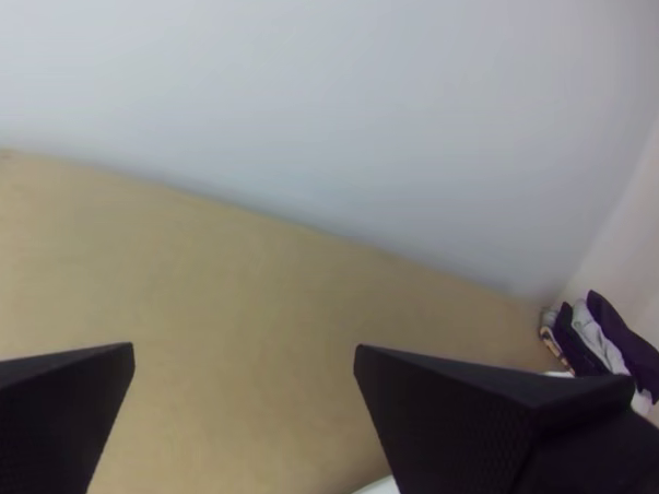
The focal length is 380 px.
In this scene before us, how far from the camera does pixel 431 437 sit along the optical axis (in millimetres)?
73

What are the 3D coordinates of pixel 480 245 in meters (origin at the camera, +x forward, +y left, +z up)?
(0.885, -0.378, 0.006)

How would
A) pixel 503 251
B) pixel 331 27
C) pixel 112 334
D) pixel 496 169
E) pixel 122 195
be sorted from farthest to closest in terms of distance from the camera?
pixel 503 251, pixel 496 169, pixel 331 27, pixel 122 195, pixel 112 334

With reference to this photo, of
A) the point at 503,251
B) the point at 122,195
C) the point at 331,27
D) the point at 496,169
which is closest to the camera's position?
the point at 122,195

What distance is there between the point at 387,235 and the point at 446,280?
19.5cm

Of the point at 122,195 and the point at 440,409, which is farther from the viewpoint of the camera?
the point at 122,195

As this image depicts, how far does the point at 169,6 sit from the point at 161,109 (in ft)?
0.61

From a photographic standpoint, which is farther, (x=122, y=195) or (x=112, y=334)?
(x=122, y=195)

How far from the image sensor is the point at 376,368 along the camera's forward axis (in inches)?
3.91

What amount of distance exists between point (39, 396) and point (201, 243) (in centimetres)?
36.4

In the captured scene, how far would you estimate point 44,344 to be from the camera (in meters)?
0.20

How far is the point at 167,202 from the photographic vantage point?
437 mm

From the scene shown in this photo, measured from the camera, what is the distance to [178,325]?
0.950 ft

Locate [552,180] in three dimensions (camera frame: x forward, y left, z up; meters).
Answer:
(0.834, -0.581, 0.166)

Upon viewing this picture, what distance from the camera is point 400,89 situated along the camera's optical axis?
629mm

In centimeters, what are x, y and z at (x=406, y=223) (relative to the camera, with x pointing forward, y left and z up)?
(79.2, -16.4, 5.0)

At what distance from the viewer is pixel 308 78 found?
1.934 feet

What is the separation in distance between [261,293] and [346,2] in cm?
48.7

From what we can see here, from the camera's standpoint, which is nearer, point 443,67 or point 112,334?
point 112,334

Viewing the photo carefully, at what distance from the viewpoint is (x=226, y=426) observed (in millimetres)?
234

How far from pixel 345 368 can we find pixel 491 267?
73.8cm

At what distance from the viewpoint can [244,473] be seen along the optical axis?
8.27 inches

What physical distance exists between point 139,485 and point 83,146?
0.62 metres
